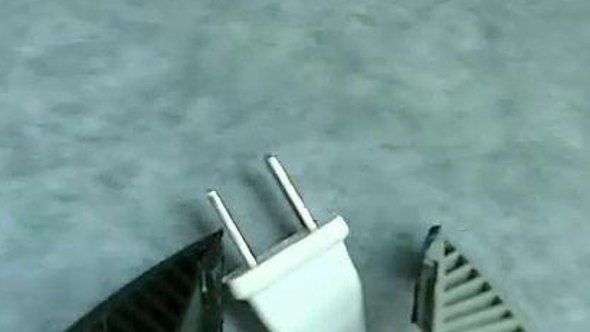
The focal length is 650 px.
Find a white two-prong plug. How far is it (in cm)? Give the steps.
Location: (305, 301)
Endpoints: (259, 318), (362, 286)
Size in the image = √((362 − 259)² + (318 − 286)²) = 108 px
Physical size ≈ 2.0 cm
Depth = focal length × physical size / size in the image = 650 × 2.0 / 108 = 12.0 cm
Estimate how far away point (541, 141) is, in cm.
13.4
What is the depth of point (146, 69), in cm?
13.2
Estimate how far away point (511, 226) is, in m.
0.132
